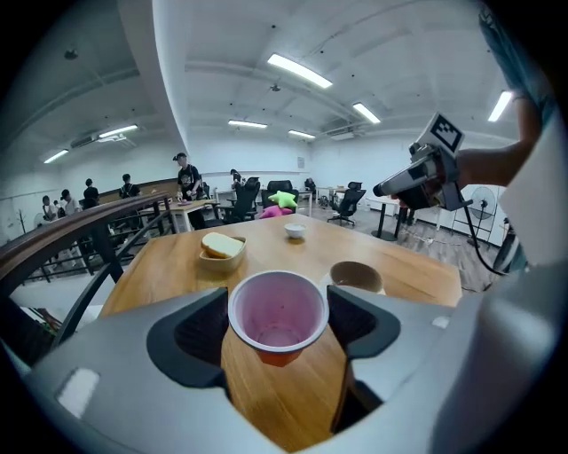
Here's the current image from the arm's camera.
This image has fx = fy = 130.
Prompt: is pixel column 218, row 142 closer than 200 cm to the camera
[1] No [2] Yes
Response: [1]

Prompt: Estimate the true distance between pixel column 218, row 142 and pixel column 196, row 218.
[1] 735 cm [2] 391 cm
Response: [2]

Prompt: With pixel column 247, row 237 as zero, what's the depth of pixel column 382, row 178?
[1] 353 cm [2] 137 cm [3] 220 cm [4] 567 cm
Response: [1]

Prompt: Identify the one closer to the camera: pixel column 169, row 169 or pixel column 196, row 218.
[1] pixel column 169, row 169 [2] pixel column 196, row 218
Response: [2]

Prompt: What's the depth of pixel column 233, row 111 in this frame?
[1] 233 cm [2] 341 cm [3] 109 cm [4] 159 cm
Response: [2]

